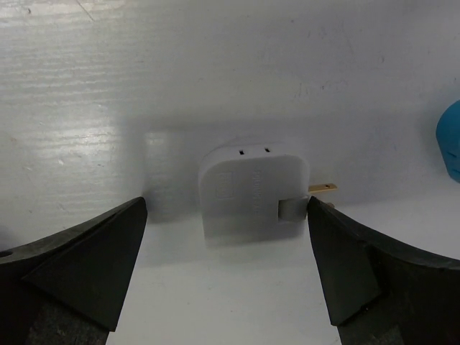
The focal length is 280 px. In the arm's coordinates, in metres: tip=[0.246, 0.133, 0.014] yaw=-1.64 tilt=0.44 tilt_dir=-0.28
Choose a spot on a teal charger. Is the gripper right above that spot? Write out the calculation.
Teal charger: pixel (448, 131)
Spot straight below the gripper: (225, 206)
Error right in the image ≈ 0.117 m
Error up in the image ≈ 0.036 m
Image right, in the arm's axes = (cos(yaw), sin(yaw)) = (cos(-1.64), sin(-1.64)) = (-0.069, -0.998)
Image up, in the arm's axes = (-sin(yaw), cos(yaw)) = (0.998, -0.069)
Move = error right * image right + error up * image up = 0.117 * (-0.069, -0.998) + 0.036 * (0.998, -0.069) = (0.028, -0.119) m
New position = tip + move = (0.246, 0.133) + (0.028, -0.119) = (0.274, 0.014) m
Length of the move = sqrt(0.028^2 + (-0.119)^2) = 0.122 m
Lined up (within 0.02 m)? 0.122 >= 0.02, so no
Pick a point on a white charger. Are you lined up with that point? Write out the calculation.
White charger: pixel (245, 179)
Spot straight below the gripper: (225, 206)
Error right in the image ≈ 0.010 m
Error up in the image ≈ 0.019 m
Image right, in the arm's axes = (cos(yaw), sin(yaw)) = (cos(-1.64), sin(-1.64)) = (-0.069, -0.998)
Image up, in the arm's axes = (-sin(yaw), cos(yaw)) = (0.998, -0.069)
Move = error right * image right + error up * image up = 0.010 * (-0.069, -0.998) + 0.019 * (0.998, -0.069) = (0.018, -0.011) m
New position = tip + move = (0.246, 0.133) + (0.018, -0.011) = (0.264, 0.122) m
Length of the move = sqrt(0.018^2 + (-0.011)^2) = 0.021 m
Lined up (within 0.02 m)? 0.021 >= 0.02, so no
